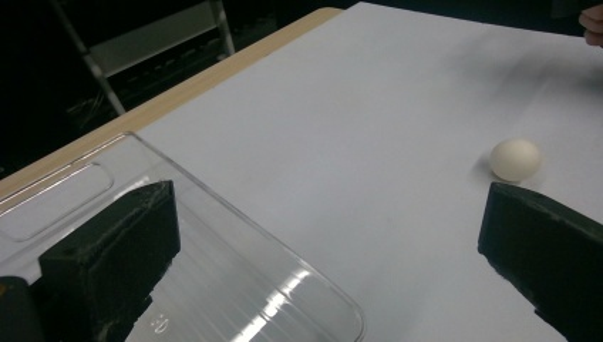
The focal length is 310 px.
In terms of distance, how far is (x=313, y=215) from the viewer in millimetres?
294

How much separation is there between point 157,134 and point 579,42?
634 mm

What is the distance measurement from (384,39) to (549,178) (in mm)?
351

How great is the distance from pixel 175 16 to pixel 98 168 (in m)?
1.720

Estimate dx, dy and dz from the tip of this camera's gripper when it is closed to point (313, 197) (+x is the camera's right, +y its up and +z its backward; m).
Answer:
(0.002, -0.019, -0.196)

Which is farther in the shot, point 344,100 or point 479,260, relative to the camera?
point 344,100

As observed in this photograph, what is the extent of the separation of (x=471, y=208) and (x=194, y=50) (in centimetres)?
208.1

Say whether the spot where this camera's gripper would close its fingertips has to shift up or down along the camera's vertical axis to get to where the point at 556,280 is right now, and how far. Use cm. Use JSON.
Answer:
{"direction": "down", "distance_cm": 1.7}

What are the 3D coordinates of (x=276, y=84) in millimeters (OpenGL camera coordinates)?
(-38, 131, -469)

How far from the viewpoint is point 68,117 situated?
1.190 meters

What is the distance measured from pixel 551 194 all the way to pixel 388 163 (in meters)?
0.149

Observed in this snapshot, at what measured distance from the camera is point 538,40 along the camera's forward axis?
0.482m

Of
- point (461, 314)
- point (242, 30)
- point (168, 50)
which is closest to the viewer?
point (461, 314)

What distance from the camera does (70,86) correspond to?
1404mm

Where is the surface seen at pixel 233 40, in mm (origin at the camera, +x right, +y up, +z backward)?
(-464, 894, -2108)

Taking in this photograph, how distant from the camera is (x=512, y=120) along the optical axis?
1.181ft

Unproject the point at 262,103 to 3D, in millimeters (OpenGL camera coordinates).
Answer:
(-56, 96, -439)

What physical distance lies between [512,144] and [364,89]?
21.0 cm

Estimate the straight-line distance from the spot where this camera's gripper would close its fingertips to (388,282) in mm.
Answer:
163

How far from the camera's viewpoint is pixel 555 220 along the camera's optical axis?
0.068 m

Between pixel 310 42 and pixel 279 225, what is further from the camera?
pixel 310 42

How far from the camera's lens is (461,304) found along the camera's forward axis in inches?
8.89

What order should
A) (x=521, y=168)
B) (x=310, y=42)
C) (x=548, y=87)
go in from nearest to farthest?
(x=521, y=168) → (x=548, y=87) → (x=310, y=42)

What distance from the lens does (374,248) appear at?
0.264 m

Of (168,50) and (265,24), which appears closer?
(168,50)

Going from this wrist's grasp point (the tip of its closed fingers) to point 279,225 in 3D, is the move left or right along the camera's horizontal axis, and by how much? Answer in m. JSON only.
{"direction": "left", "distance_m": 0.030}

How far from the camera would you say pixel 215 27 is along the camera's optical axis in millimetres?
1968
